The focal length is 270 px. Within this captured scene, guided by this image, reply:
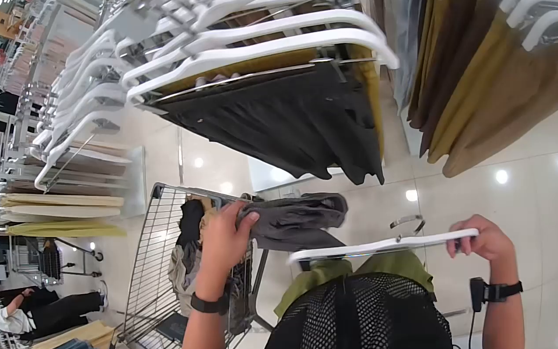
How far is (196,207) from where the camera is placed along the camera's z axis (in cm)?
117.0

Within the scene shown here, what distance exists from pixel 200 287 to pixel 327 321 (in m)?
0.222

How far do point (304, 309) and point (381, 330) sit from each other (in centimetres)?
14.9

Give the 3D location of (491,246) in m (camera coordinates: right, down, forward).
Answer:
(0.388, 0.123, 0.369)

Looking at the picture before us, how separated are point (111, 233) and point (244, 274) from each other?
4.124ft

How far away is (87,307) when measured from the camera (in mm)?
2060

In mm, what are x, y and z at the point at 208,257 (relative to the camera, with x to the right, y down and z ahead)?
(-122, 137, 431)

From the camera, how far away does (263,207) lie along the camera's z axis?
0.480m

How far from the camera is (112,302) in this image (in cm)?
209.2

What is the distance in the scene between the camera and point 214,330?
0.408 meters

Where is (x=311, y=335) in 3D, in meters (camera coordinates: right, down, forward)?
(0.040, 0.216, 0.317)

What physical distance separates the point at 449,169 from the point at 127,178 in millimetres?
2366

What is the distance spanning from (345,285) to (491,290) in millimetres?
306

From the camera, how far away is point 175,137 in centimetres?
195.3

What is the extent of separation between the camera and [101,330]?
1640 millimetres

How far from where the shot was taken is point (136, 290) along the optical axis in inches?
38.07

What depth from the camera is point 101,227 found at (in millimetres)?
1599
